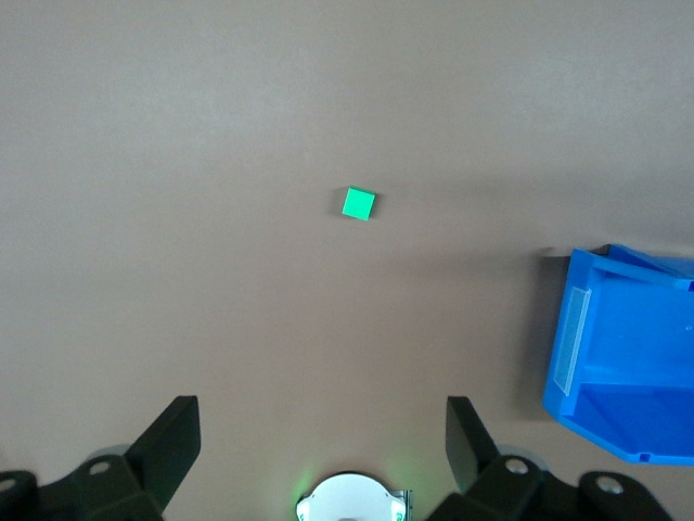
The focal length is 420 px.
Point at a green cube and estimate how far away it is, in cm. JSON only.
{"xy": [359, 204], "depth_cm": 54.9}
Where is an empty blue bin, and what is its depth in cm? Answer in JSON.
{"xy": [624, 347], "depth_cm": 61.4}
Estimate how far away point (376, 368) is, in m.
0.643
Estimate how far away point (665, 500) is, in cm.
68.6
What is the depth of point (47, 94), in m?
0.551
